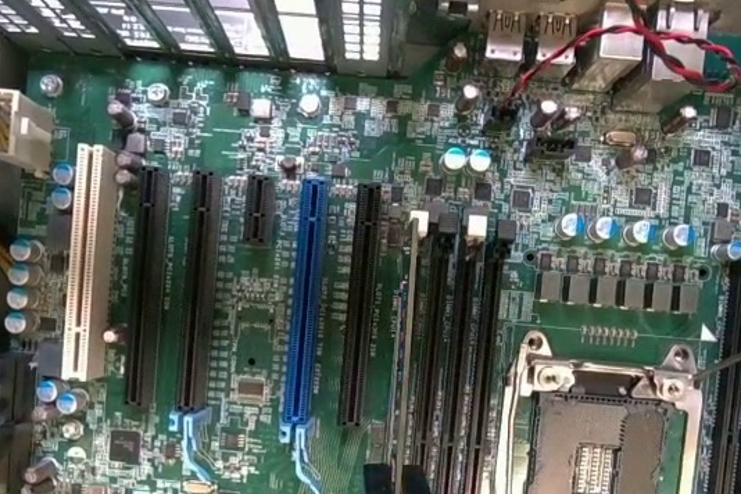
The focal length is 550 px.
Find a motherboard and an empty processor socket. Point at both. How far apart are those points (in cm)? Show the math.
Motherboard: pixel (243, 390), depth ≈ 21.2 cm
Empty processor socket: pixel (600, 465), depth ≈ 20.9 cm
Offset across the image ≈ 14.1 cm
Depth offset = 21.2 - 20.9 = 0.3 cm
Distance = √(offset across the image² + depth offset²) = √(14.1² + 0.3²) = 14.1 cm
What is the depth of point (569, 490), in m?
0.209
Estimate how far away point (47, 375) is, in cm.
20.8
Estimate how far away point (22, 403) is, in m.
0.204
